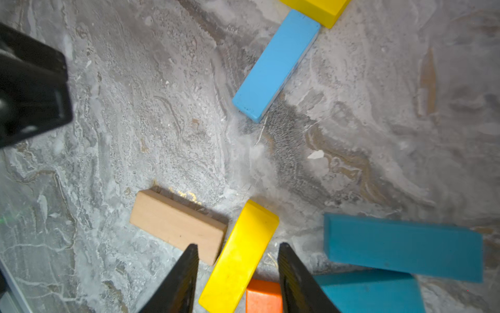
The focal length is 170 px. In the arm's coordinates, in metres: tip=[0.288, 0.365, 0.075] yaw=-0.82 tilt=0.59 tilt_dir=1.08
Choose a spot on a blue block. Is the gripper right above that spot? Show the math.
Blue block: pixel (295, 35)
Going straight down, the gripper lands at: (252, 228)
Gap right in the image ≈ 0.035 m
Gap up in the image ≈ 0.146 m
Image right, in the arm's axes = (cos(yaw), sin(yaw)) = (cos(-0.82), sin(-0.82)) = (0.682, -0.731)
Image up, in the arm's axes = (-sin(yaw), cos(yaw)) = (0.731, 0.682)
Move = gap right × image right + gap up × image up = 0.035 × (0.682, -0.731) + 0.146 × (0.731, 0.682) = (0.131, 0.074) m
Goal = tip + move = (0.288, 0.365) + (0.131, 0.074) = (0.419, 0.439) m
Length of the move = √(0.131² + 0.074²) = 0.150 m
Lined up (within 0.02 m)? 0.150 ≥ 0.02, so no
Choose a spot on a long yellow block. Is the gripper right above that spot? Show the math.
Long yellow block: pixel (250, 236)
Going straight down, the gripper lands at: (252, 228)
Gap right in the image ≈ -0.002 m
Gap up in the image ≈ -0.006 m
Image right, in the arm's axes = (cos(yaw), sin(yaw)) = (cos(-0.82), sin(-0.82)) = (0.682, -0.731)
Image up, in the arm's axes = (-sin(yaw), cos(yaw)) = (0.731, 0.682)
Move = gap right × image right + gap up × image up = -0.002 × (0.682, -0.731) + (-0.006) × (0.731, 0.682) = (-0.006, -0.003) m
Goal = tip + move = (0.288, 0.365) + (-0.006, -0.003) = (0.282, 0.362) m
Length of the move = √((-0.006)² + (-0.003)²) = 0.007 m
Lined up (within 0.02 m)? 0.007 < 0.02, so yes
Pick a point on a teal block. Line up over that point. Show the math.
Teal block: pixel (375, 290)
Going straight down, the gripper lands at: (252, 228)
Gap right in the image ≈ 0.086 m
Gap up in the image ≈ -0.034 m
Image right, in the arm's axes = (cos(yaw), sin(yaw)) = (cos(-0.82), sin(-0.82)) = (0.682, -0.731)
Image up, in the arm's axes = (-sin(yaw), cos(yaw)) = (0.731, 0.682)
Move = gap right × image right + gap up × image up = 0.086 × (0.682, -0.731) + (-0.034) × (0.731, 0.682) = (0.034, -0.086) m
Goal = tip + move = (0.288, 0.365) + (0.034, -0.086) = (0.322, 0.279) m
Length of the move = √(0.034² + (-0.086)²) = 0.092 m
Lined up already (within 0.02 m)? 0.092 ≥ 0.02, so no
